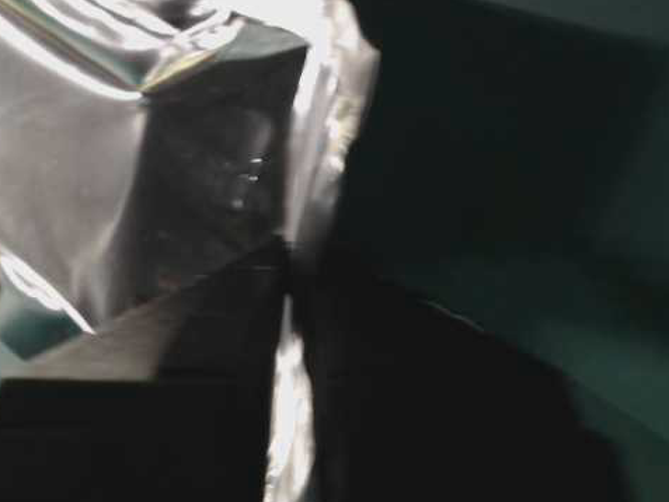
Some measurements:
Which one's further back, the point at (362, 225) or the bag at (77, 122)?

bag at (77, 122)

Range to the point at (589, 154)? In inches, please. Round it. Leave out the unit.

5

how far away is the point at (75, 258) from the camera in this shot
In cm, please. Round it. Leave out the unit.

20

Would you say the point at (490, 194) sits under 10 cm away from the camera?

No.

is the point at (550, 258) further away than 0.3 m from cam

No.

